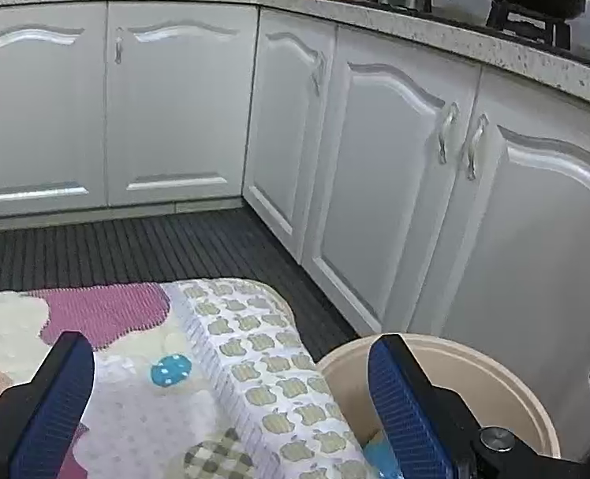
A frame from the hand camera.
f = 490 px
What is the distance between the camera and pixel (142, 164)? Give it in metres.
Pixel (142, 164) sits about 1.476 m away.
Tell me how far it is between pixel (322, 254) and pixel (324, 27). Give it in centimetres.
The distance is about 56.2 cm.
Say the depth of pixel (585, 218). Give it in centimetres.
The depth is 57.5 cm.
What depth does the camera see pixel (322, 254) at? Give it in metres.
Pixel (322, 254) sits about 1.242 m away.
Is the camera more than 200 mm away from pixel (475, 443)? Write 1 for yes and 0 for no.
0
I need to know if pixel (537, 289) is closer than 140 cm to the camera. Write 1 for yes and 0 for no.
1
